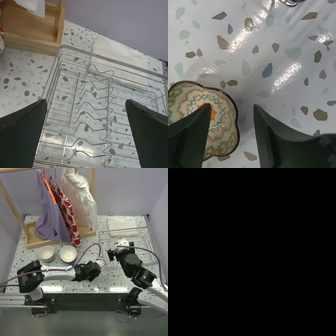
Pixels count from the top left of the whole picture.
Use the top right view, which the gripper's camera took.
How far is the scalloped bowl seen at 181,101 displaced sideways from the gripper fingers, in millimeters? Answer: Left 69 mm.
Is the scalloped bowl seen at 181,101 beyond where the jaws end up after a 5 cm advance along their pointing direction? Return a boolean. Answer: False
